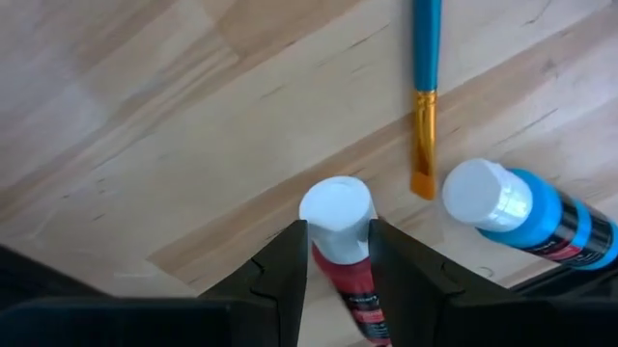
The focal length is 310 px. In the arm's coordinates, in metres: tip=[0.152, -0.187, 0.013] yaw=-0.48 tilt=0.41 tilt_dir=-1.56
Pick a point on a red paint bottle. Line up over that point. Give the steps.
Red paint bottle: at (343, 251)
Where the gripper would land: (340, 230)
Error right in the picture ~ -0.001 m
Error up in the picture ~ -0.005 m
Picture right, in the arm's axes = (cos(yaw), sin(yaw)) = (cos(-0.48), sin(-0.48)) = (0.887, -0.462)
Picture up, in the arm's axes = (-sin(yaw), cos(yaw)) = (0.462, 0.887)
Move = error right * picture right + error up * picture up = -0.001 * (0.887, -0.462) + (-0.005) * (0.462, 0.887) = (-0.003, -0.004) m
Goal = tip + move = (0.152, -0.187) + (-0.003, -0.004) = (0.149, -0.191) m
Length of the move = sqrt((-0.003)**2 + (-0.004)**2) = 0.005 m
Lined up already (within 0.02 m)? 0.005 < 0.02, so yes
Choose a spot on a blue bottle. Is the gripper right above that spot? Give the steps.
Blue bottle: at (526, 217)
Where the gripper would land: (340, 230)
Error right in the picture ~ 0.076 m
Error up in the picture ~ -0.008 m (measured in the arm's xy plane; from this camera angle, the point appears above the landing spot)
Picture right, in the arm's axes = (cos(yaw), sin(yaw)) = (cos(-0.48), sin(-0.48)) = (0.887, -0.462)
Picture up, in the arm's axes = (-sin(yaw), cos(yaw)) = (0.462, 0.887)
Move = error right * picture right + error up * picture up = 0.076 * (0.887, -0.462) + (-0.008) * (0.462, 0.887) = (0.064, -0.042) m
Goal = tip + move = (0.152, -0.187) + (0.064, -0.042) = (0.216, -0.229) m
Length of the move = sqrt(0.064**2 + (-0.042)**2) = 0.077 m
Lined up (within 0.02 m)? 0.077 >= 0.02, so no
